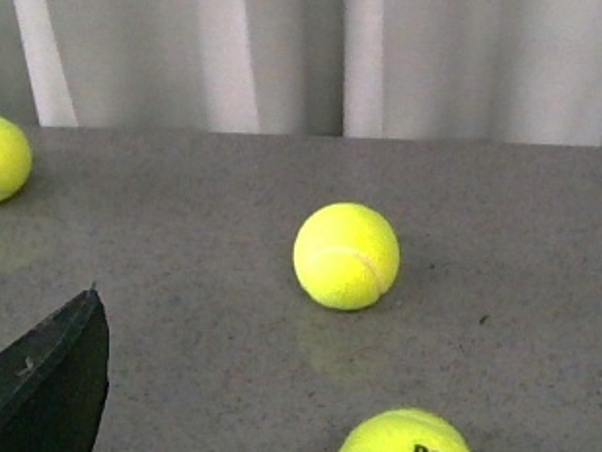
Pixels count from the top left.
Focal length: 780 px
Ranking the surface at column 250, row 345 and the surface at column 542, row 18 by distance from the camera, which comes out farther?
The surface at column 542, row 18
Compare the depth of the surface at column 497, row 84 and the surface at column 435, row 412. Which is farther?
The surface at column 497, row 84
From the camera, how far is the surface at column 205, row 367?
475 millimetres
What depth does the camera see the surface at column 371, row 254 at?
476 millimetres
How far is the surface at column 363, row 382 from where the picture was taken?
460 millimetres
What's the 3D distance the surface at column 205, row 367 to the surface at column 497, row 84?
376 millimetres
